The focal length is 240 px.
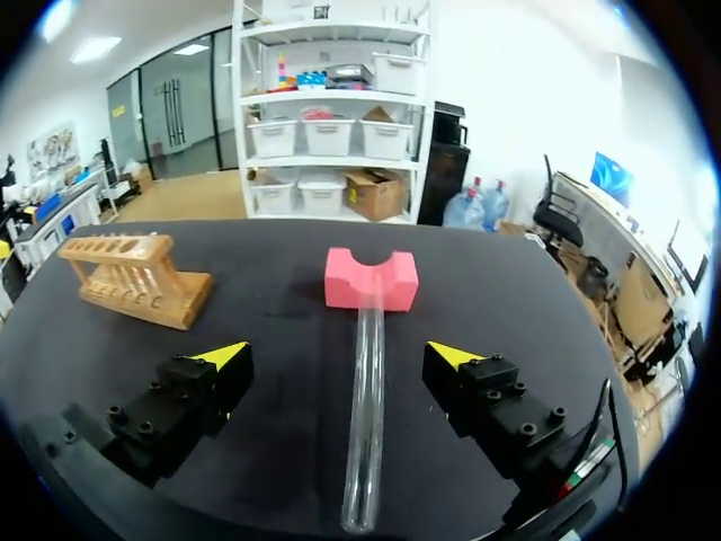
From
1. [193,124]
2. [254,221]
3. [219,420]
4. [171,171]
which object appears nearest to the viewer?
[219,420]

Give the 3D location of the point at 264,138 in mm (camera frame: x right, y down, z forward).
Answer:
(-490, -748, 1232)

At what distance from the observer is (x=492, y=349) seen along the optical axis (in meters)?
0.181

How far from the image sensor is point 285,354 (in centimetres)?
17.8

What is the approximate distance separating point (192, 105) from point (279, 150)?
273.7 cm

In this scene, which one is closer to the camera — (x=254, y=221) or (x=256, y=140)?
(x=254, y=221)

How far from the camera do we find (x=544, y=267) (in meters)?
0.284

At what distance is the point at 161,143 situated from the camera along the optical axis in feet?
8.848

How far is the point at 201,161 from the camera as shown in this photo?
2973 mm

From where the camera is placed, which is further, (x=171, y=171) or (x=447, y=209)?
(x=171, y=171)

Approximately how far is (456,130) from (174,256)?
1.823m

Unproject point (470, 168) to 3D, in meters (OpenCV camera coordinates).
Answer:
(1.076, -0.814, 1.747)

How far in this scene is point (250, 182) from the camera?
4.693ft

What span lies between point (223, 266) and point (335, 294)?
0.483 feet

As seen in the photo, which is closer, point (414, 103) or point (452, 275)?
point (452, 275)

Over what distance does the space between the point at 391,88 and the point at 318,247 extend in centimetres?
122.2

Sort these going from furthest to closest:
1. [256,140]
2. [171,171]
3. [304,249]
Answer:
[171,171], [256,140], [304,249]

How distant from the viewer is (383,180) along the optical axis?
1485 millimetres

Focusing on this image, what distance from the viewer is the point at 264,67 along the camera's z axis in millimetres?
1266

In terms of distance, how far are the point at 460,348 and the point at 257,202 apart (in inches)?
66.98

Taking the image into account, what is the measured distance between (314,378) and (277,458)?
2.73 inches

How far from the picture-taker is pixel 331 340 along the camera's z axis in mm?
191

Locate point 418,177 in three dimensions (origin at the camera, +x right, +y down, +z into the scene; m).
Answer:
(0.454, -0.533, 1.379)
